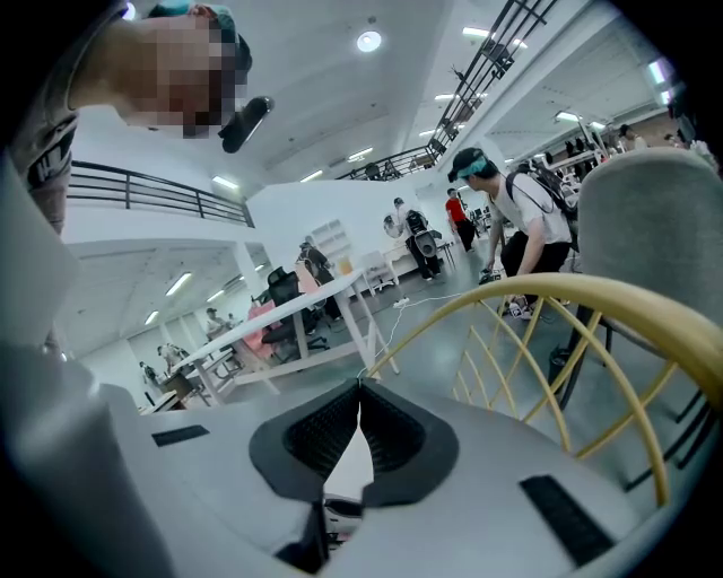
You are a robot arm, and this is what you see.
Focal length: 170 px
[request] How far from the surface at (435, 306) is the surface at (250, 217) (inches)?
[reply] 178.0 in
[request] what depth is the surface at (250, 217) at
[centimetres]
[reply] 362.0 cm
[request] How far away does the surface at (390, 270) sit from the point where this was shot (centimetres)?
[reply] 357.1 cm
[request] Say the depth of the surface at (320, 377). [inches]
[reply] 54.3 in
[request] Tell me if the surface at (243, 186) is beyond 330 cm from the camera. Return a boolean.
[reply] true
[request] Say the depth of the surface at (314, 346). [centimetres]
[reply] 193.7 cm
